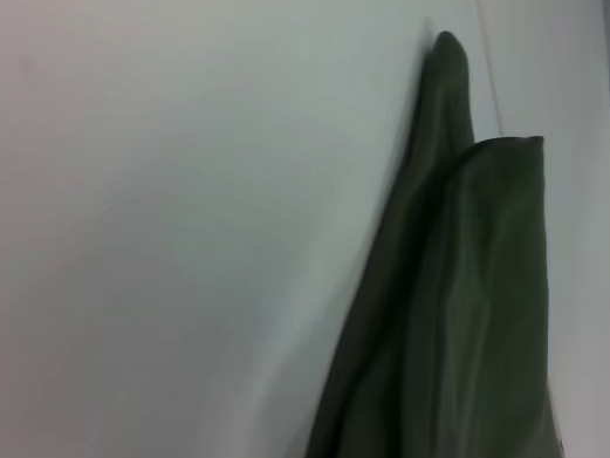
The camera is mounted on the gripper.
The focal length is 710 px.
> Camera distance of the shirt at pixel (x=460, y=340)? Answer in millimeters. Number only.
220
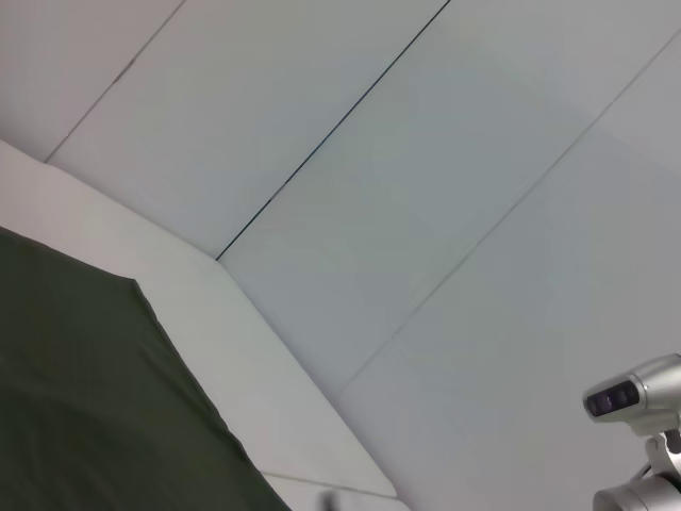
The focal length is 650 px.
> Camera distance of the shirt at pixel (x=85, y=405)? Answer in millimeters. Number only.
489
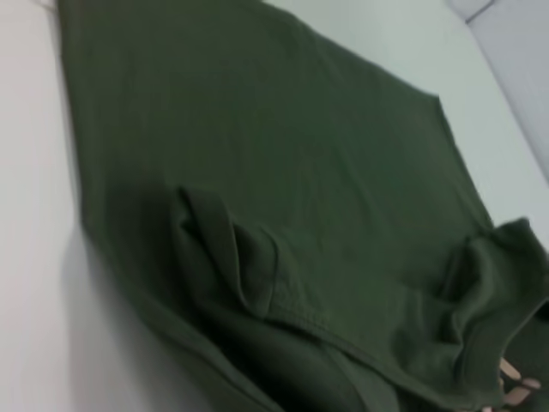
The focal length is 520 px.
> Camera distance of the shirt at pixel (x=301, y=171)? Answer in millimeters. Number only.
378
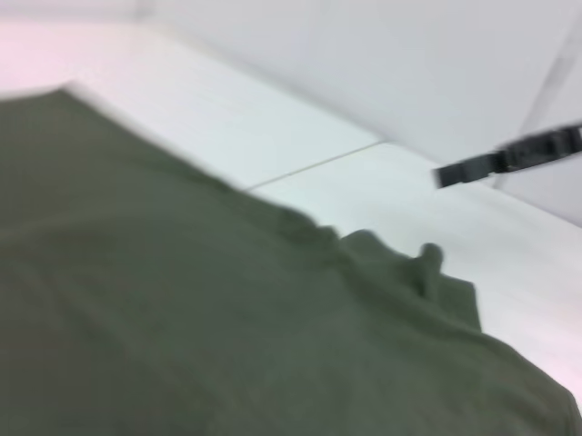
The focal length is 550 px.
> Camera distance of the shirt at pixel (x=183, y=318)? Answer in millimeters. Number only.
405
